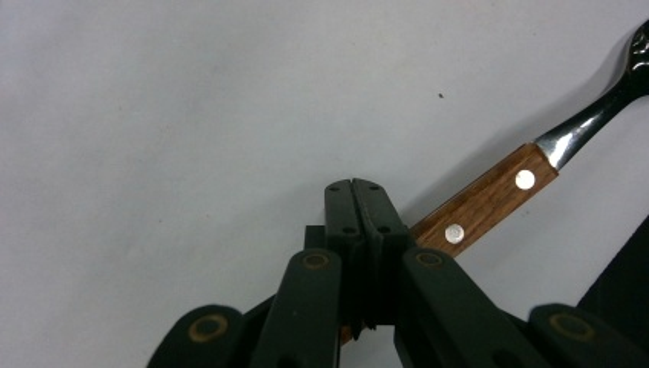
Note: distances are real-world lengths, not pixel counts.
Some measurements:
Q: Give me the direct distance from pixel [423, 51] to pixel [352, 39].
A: 0.024 metres
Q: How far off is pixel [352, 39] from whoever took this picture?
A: 0.111 metres
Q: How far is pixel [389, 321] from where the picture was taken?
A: 0.076 metres
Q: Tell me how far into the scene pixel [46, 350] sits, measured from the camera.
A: 0.108 metres
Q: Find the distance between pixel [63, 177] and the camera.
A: 0.107 metres
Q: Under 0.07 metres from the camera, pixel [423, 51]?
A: No
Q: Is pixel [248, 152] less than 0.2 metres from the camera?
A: Yes
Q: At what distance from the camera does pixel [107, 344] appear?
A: 0.109 metres
